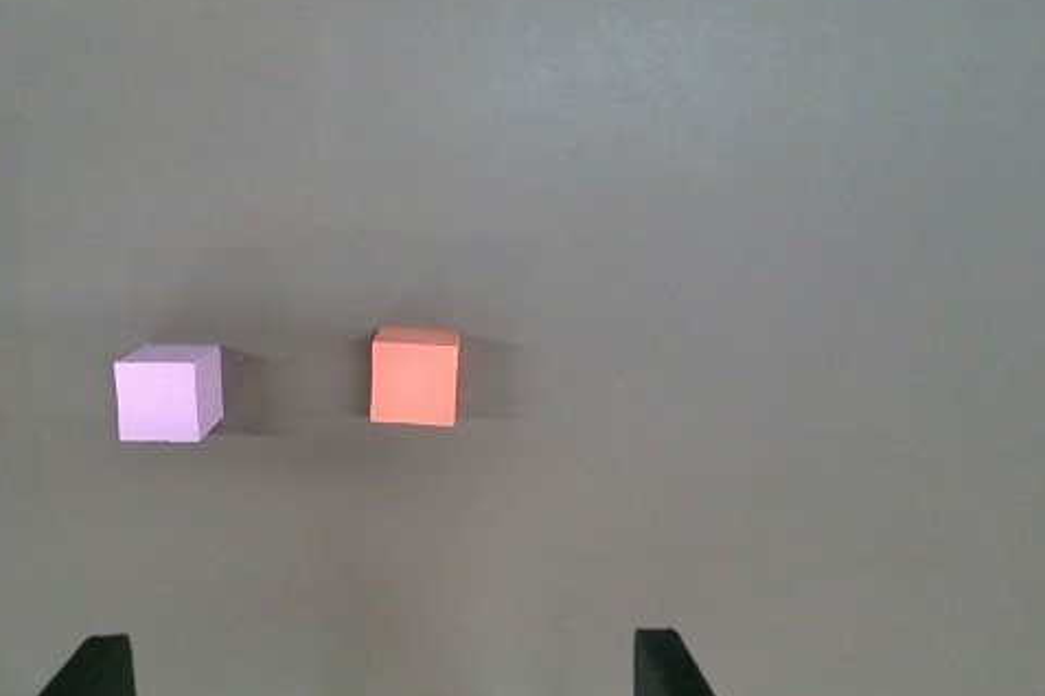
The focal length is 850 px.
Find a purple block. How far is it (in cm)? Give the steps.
Pixel: (165, 384)
Endpoints: (117, 393), (222, 393)
Apparent span = 222 − 117 = 105 px
True span ≈ 7.7 cm
Distance from the camera = focal length × true span / apparent span = 850 × 7.7 / 105 = 62.3 cm
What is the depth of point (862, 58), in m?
0.608
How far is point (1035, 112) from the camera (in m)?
0.610
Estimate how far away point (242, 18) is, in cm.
62.1
